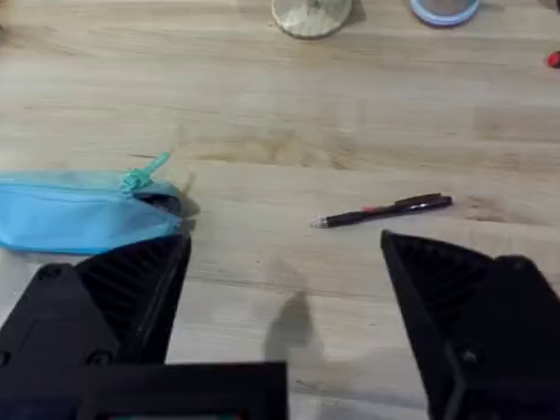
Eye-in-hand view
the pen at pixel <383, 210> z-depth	435 mm
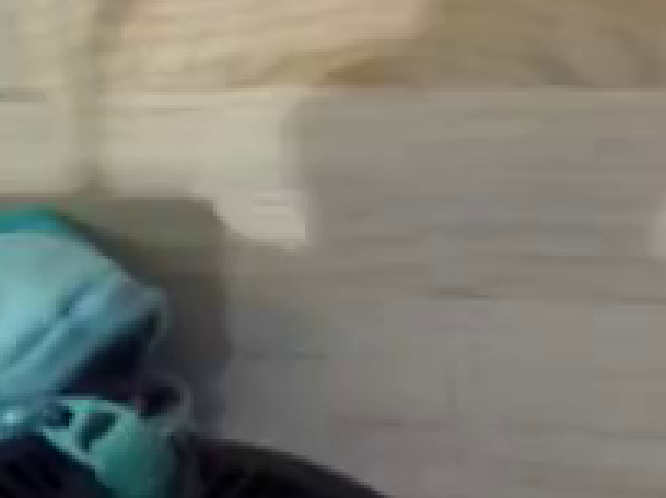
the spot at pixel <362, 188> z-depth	275 mm
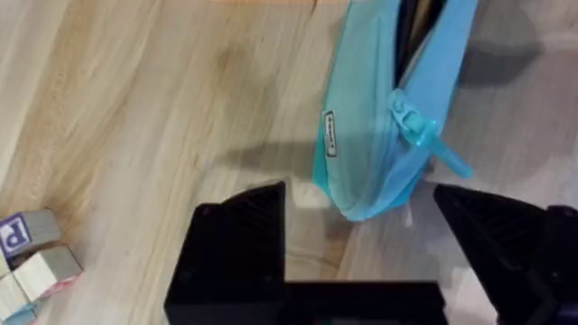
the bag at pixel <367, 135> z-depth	194 mm
